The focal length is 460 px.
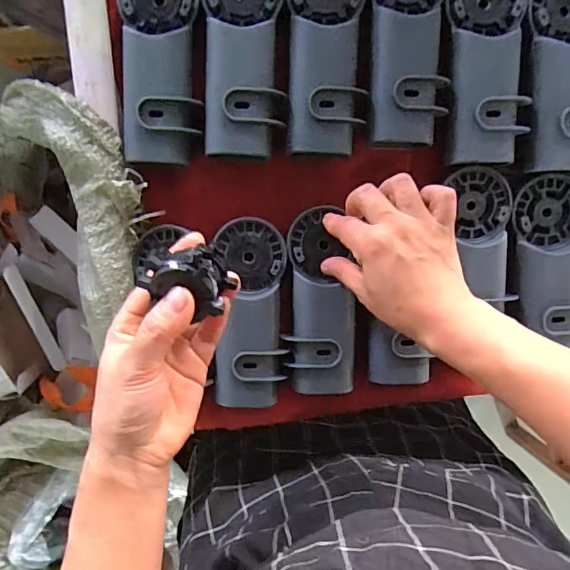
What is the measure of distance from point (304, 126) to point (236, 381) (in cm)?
21.9

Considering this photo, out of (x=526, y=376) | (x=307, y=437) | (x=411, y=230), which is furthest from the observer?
(x=307, y=437)

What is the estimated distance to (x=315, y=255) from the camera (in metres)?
0.41

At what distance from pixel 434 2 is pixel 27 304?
19.64 inches

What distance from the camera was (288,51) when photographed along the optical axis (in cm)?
38.7

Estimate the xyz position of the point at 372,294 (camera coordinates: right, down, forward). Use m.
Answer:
(0.063, 0.008, 0.338)

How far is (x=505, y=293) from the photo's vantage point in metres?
0.41

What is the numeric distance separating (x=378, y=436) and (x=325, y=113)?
1.093 ft

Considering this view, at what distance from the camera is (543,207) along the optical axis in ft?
1.38

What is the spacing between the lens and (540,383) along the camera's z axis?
0.916 ft

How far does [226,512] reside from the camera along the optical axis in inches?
16.25

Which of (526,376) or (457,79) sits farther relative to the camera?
(457,79)

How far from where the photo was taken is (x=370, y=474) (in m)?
0.37

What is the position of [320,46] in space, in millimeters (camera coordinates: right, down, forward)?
(27, -187, 372)

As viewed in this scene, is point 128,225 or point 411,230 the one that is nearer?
point 411,230

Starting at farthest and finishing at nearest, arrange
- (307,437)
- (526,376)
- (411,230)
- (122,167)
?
(307,437) → (122,167) → (411,230) → (526,376)

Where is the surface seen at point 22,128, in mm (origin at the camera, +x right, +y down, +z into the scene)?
(-238, -140, 414)

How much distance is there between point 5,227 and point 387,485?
559 mm

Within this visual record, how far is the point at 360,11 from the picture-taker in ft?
1.27

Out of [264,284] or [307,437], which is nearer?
[264,284]

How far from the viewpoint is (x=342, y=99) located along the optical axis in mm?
381

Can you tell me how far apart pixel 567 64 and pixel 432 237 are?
200 mm

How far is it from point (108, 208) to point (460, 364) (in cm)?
30.0
